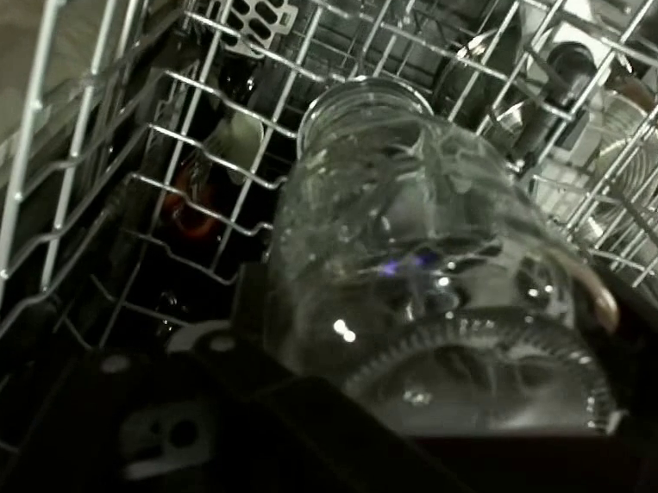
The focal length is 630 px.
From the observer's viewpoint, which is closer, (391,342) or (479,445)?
(479,445)

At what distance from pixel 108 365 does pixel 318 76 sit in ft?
0.985

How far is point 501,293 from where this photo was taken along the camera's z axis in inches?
4.97

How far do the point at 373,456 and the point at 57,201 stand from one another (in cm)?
27.3

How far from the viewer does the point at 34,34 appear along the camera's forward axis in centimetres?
52.9

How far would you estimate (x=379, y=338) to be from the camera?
0.122 metres

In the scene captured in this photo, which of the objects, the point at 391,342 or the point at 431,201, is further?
the point at 431,201

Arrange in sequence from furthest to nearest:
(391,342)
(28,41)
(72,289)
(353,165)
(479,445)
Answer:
(28,41)
(72,289)
(353,165)
(391,342)
(479,445)

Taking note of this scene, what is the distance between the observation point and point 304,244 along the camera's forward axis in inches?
5.89

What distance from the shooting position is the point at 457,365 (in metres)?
0.124

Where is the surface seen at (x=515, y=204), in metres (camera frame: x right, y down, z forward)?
(0.044, -0.010, 0.151)

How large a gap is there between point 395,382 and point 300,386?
0.030 m

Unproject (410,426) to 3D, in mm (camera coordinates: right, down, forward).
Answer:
(16, 36, 127)

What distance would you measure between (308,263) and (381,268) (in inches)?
0.81

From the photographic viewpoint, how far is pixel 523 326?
123mm

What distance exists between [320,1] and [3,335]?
0.243m

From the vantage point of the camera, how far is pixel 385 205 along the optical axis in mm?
147

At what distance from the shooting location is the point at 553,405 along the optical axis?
12.7 cm

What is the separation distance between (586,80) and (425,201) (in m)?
0.282

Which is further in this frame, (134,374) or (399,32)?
(399,32)

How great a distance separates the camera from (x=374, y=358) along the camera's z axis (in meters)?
0.121

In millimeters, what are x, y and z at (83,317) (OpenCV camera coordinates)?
(-161, 47, 410)

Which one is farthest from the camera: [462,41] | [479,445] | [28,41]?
[28,41]
